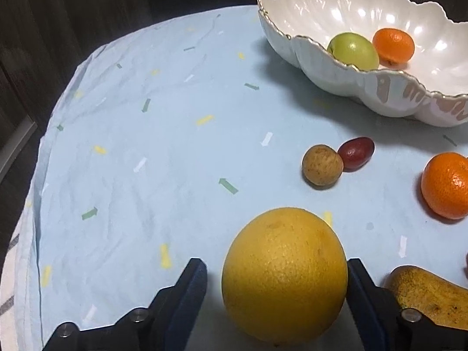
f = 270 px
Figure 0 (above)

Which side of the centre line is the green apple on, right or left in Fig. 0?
Right
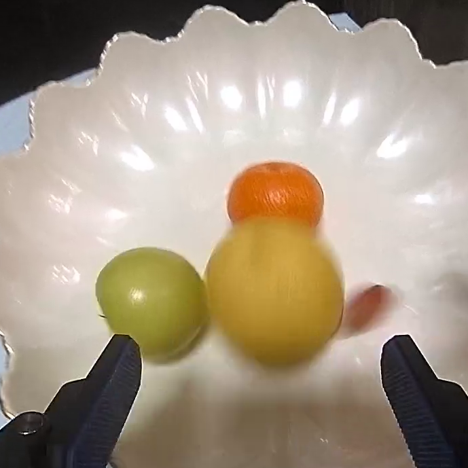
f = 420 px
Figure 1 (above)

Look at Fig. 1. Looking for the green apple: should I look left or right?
Left
